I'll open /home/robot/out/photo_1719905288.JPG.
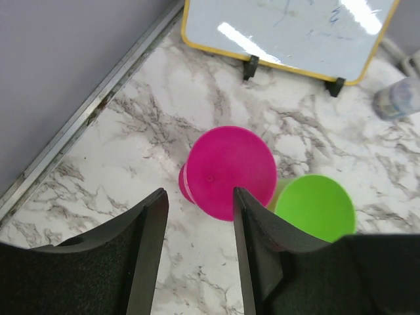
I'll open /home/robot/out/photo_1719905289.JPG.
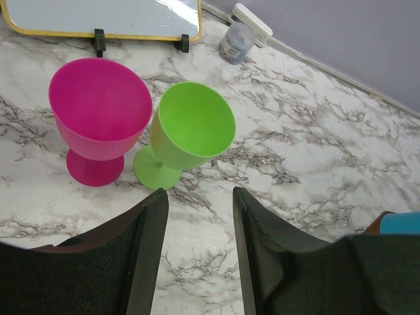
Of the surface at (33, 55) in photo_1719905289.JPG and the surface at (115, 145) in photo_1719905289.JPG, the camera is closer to the surface at (115, 145) in photo_1719905289.JPG.
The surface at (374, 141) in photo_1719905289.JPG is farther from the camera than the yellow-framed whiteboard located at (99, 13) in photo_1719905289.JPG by 29 centimeters.
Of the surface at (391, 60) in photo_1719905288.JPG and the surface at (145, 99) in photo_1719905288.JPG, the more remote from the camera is the surface at (391, 60) in photo_1719905288.JPG.
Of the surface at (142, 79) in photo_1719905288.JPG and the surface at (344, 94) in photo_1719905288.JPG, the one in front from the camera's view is the surface at (142, 79) in photo_1719905288.JPG.
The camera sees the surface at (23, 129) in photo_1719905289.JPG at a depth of 33 centimeters.
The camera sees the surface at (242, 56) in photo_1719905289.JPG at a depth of 52 centimeters.
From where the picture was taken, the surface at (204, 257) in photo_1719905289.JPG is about 38 centimeters away.
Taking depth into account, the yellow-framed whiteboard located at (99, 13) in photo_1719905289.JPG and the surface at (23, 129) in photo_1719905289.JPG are 20 centimeters apart.
